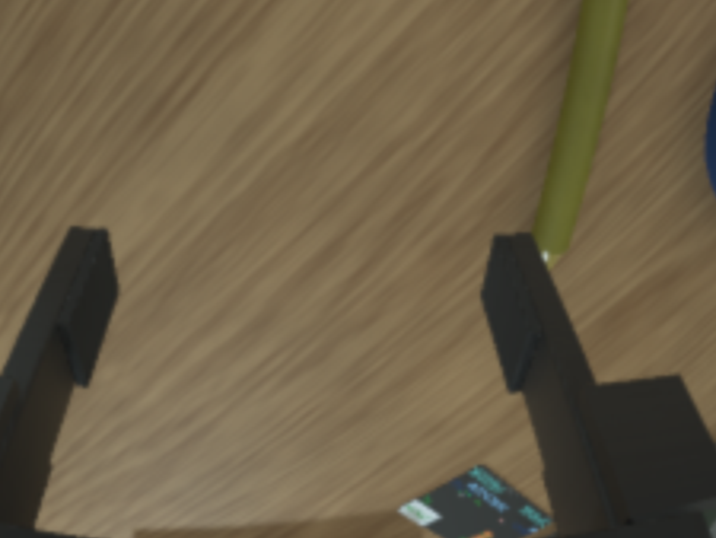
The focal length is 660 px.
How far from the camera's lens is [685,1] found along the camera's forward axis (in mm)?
206

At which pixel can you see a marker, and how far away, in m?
[587, 90], 0.207 m

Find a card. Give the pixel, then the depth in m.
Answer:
(475, 510), 0.353 m

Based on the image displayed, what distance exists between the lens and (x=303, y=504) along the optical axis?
1.107ft

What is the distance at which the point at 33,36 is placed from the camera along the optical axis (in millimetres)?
194

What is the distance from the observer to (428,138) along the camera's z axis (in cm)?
22.7

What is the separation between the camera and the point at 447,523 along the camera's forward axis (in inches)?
14.06

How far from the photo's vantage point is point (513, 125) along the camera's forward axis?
22.7 centimetres

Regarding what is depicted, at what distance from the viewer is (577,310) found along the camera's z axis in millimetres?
278

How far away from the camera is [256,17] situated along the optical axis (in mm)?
198
